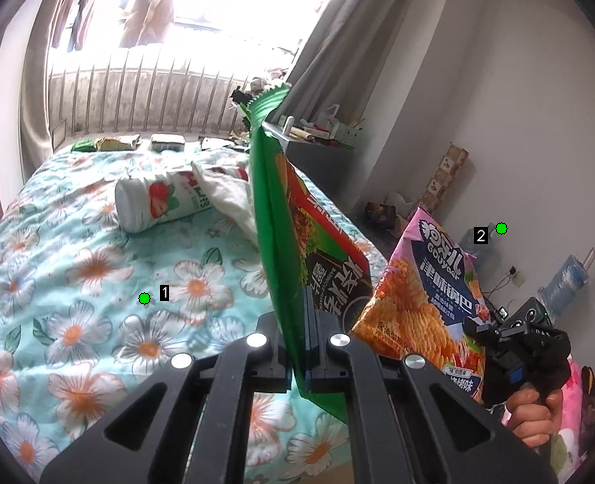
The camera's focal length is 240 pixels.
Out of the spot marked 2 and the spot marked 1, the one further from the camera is the spot marked 2.
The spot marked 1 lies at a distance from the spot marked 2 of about 199.9 centimeters.
